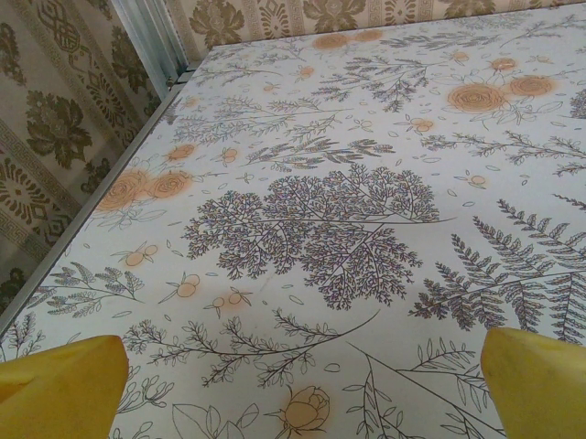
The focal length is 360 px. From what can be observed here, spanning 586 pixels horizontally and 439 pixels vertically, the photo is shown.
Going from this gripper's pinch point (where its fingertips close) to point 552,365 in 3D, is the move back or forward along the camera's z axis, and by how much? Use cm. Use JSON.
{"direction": "back", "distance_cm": 2.4}

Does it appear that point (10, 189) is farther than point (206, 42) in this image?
No

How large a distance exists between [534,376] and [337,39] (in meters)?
0.388

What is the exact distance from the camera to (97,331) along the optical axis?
0.192m

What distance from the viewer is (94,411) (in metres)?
0.082

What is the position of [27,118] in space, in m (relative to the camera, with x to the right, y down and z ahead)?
(-0.227, -0.086, 0.299)

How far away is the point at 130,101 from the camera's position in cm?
41.8

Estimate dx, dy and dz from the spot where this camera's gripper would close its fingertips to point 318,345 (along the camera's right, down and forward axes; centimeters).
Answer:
(0.8, 2.4, 7.2)

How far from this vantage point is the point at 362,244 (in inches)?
7.84

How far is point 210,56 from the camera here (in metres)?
0.421

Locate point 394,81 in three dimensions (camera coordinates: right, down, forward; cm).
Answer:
(8.5, -12.0, 30.8)

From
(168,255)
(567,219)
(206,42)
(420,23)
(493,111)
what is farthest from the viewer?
(206,42)

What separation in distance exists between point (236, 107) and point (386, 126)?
140 millimetres

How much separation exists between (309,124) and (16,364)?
24.8 centimetres

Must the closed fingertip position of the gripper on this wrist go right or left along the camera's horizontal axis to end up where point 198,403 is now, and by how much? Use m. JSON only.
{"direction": "left", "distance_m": 0.045}

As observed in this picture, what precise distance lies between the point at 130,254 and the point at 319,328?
5.22 inches

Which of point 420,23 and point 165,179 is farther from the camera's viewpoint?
point 420,23

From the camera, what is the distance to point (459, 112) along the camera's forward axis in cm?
26.2

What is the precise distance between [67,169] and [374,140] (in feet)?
0.939

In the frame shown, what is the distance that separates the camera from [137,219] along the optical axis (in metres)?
0.248

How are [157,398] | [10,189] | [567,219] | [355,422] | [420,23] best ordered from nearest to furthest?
1. [355,422]
2. [157,398]
3. [567,219]
4. [10,189]
5. [420,23]

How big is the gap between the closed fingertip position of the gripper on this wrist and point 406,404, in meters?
0.076

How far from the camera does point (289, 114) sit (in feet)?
0.990

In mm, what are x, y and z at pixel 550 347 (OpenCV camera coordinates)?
(56, 28, 77)

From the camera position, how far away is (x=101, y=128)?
1.232ft

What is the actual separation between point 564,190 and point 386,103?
141 millimetres

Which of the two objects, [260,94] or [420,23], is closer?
[260,94]
